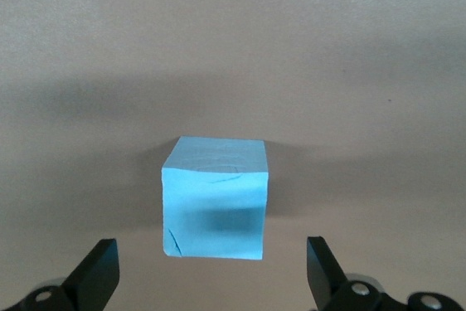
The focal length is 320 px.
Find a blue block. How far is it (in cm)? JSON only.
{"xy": [214, 177], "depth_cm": 17.8}
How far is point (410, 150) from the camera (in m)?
0.233
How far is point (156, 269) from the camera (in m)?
0.263
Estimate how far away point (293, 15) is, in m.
0.209
